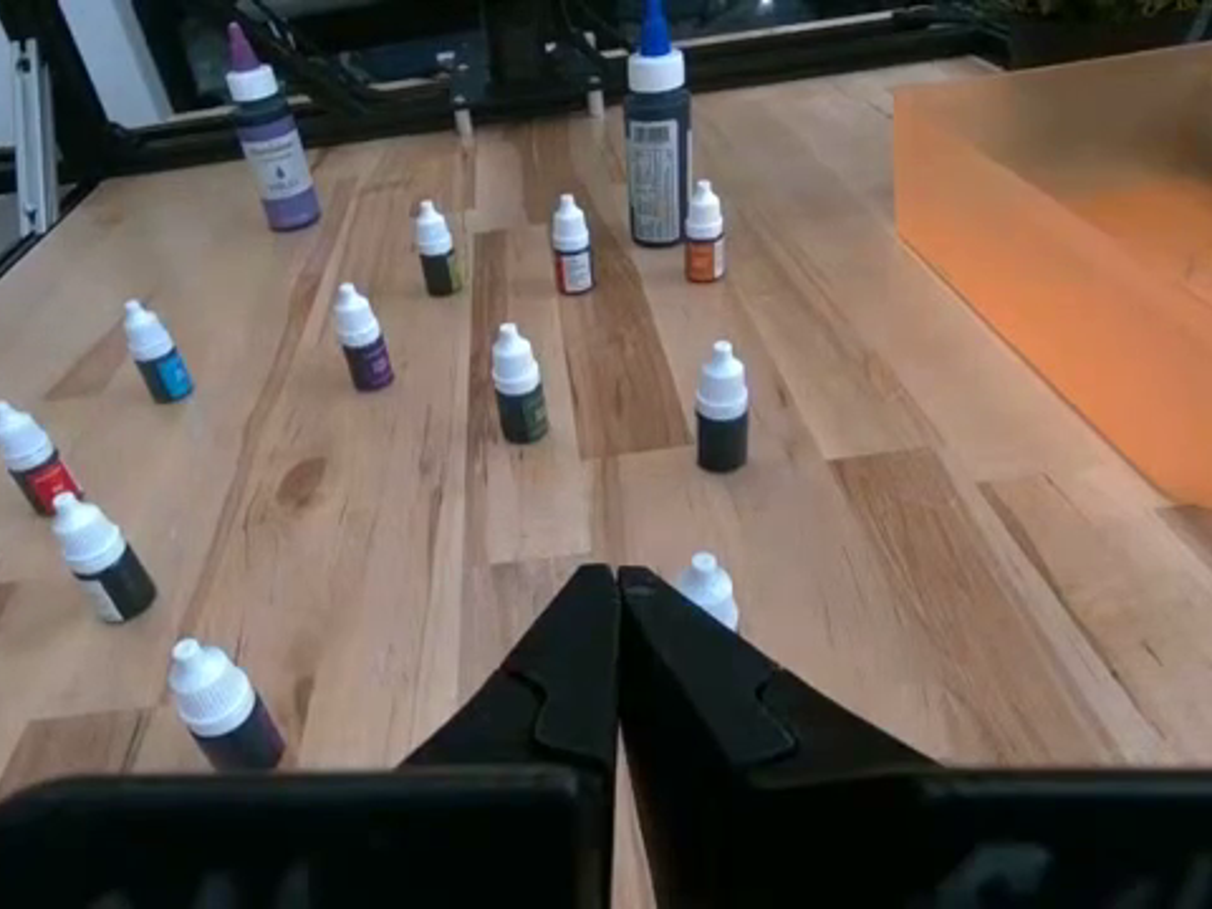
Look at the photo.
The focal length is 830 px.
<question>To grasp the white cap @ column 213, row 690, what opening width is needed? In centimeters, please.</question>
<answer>1.6 centimeters</answer>
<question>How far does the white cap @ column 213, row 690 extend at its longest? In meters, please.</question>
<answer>0.024 meters</answer>
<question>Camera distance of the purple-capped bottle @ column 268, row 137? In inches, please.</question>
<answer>20.0 inches</answer>
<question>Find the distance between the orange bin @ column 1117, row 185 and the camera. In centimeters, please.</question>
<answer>42.1 centimeters</answer>
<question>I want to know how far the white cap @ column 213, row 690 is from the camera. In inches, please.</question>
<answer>7.9 inches</answer>
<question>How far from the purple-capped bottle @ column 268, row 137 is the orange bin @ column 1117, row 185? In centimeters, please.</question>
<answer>47.7 centimeters</answer>
